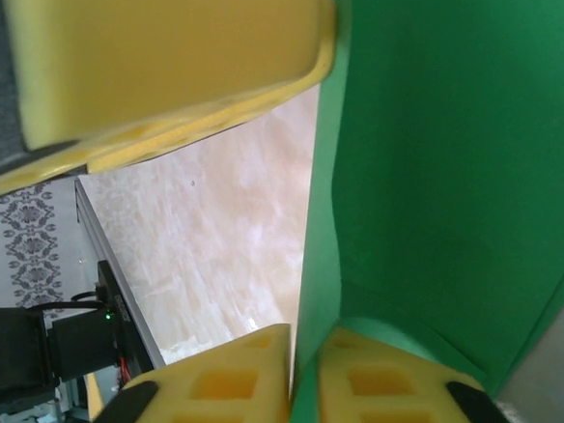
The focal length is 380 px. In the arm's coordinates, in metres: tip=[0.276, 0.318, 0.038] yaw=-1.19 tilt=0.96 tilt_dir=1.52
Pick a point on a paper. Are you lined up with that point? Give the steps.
Paper: at (456, 155)
Where the gripper would land if it went straight down: (369, 317)
Offset right in the image ≈ 0.024 m
Offset up in the image ≈ 0.045 m
Image right, in the arm's axes = (cos(yaw), sin(yaw)) = (cos(-1.19), sin(-1.19)) = (0.372, -0.928)
Image up, in the arm's axes = (-sin(yaw), cos(yaw)) = (0.928, 0.372)
Move = offset right * image right + offset up * image up = 0.024 * (0.372, -0.928) + 0.045 * (0.928, 0.372) = (0.051, -0.006) m
New position = tip + move = (0.276, 0.318) + (0.051, -0.006) = (0.327, 0.312) m
Distance to move = sqrt(0.051^2 + (-0.006)^2) = 0.051 m
Lined up (within 0.02 m)? 0.051 >= 0.02, so no
